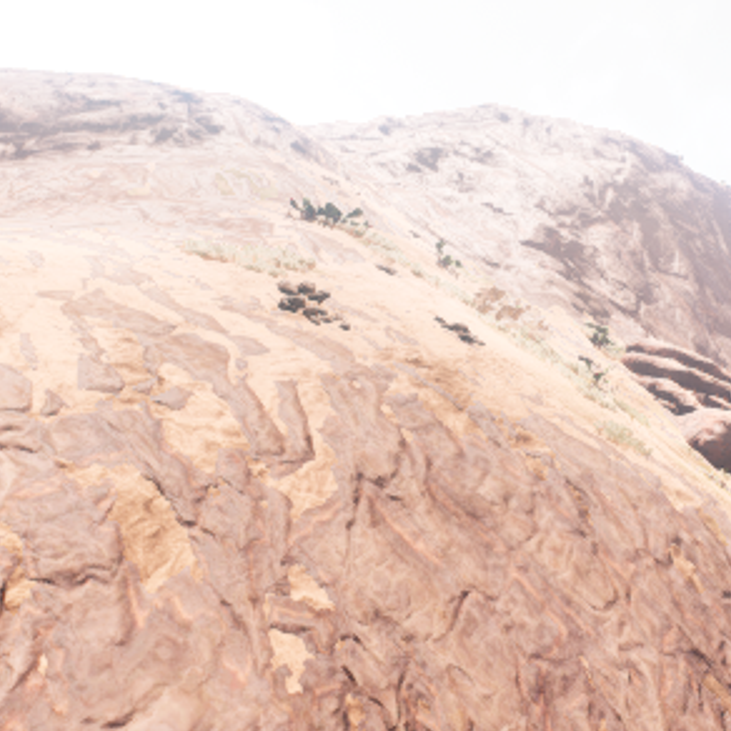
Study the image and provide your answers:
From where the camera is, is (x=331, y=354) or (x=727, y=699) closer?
(x=727, y=699)

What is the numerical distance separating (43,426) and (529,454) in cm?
403

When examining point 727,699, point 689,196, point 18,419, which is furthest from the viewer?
point 689,196

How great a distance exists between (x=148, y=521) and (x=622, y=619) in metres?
3.51

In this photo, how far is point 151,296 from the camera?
7.42 meters

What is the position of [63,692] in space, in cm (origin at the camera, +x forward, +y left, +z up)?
(370, 115, -129)

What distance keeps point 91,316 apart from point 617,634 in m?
4.52

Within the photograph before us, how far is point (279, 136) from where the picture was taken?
76.2 ft

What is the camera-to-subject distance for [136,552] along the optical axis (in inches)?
177

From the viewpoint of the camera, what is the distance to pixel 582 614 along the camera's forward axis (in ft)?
19.1

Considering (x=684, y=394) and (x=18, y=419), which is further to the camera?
(x=684, y=394)

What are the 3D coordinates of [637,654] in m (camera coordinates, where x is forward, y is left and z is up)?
(5.76, -2.00, -2.11)

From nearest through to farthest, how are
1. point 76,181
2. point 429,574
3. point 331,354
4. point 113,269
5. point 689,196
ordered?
1. point 429,574
2. point 331,354
3. point 113,269
4. point 76,181
5. point 689,196

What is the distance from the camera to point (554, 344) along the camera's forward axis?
57.7 feet

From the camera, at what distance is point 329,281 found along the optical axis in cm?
1069

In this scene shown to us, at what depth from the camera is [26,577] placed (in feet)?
13.2

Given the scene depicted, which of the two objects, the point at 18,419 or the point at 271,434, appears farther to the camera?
the point at 271,434

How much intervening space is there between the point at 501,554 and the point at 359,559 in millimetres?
1240

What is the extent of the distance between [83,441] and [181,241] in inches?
259

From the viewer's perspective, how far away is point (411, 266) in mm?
15857

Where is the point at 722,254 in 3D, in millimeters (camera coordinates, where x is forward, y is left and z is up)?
(36017, -17324, 5393)

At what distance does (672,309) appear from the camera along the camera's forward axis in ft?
90.7

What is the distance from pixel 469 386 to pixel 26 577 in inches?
196
